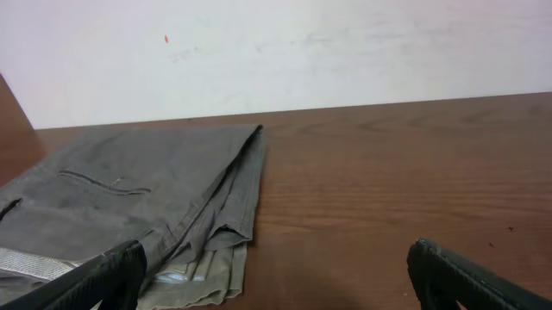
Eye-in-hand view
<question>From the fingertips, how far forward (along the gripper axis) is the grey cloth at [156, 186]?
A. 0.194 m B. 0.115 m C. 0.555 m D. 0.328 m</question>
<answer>A.</answer>
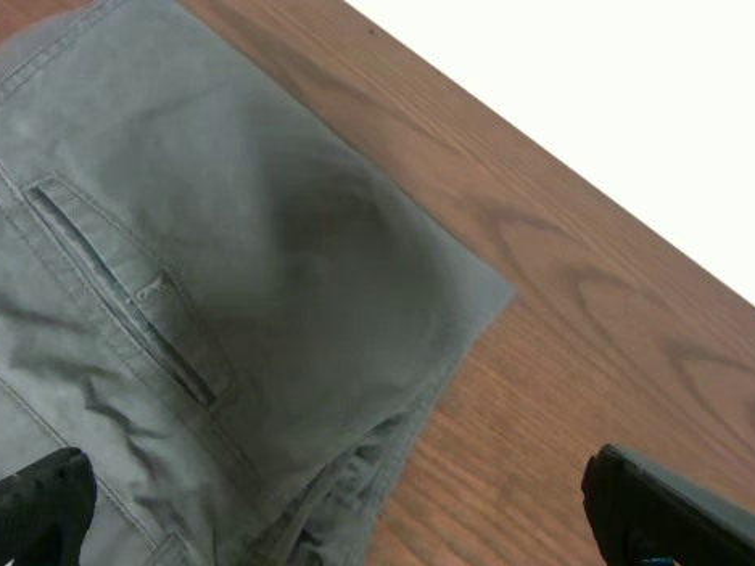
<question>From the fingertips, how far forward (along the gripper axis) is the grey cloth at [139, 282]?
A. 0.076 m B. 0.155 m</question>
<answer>B.</answer>
